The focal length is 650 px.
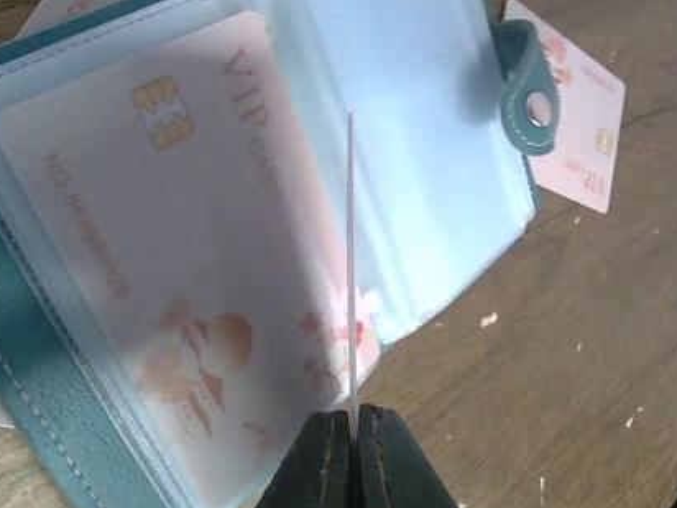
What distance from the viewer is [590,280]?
0.823 feet

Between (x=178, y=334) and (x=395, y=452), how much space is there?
0.190 feet

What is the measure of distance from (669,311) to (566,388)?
95 mm

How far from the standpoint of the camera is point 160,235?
116 millimetres

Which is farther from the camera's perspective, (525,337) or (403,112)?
(525,337)

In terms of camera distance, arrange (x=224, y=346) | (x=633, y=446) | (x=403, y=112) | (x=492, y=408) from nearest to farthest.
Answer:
(x=224, y=346) < (x=403, y=112) < (x=492, y=408) < (x=633, y=446)

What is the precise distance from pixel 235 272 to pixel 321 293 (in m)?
0.023

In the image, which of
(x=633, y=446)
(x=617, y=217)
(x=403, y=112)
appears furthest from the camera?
(x=633, y=446)

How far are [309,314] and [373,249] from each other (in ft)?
0.080

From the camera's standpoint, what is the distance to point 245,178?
12.7 cm

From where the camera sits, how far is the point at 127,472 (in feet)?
0.397

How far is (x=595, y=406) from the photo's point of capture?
262mm

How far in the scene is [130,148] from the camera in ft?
0.362

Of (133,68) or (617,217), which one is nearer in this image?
(133,68)

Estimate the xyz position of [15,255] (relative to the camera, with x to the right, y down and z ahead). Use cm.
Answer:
(-5.1, 0.0, 10.2)

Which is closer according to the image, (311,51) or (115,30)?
(115,30)

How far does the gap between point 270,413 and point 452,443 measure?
0.278 feet

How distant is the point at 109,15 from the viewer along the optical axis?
10.8 centimetres

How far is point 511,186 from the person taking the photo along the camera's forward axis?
7.39 inches

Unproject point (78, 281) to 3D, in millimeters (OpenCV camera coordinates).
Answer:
(-43, 5, 108)

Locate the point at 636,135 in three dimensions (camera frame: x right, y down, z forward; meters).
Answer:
(0.126, -0.050, 0.266)

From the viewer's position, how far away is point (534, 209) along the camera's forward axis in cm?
20.1

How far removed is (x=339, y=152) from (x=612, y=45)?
0.523ft
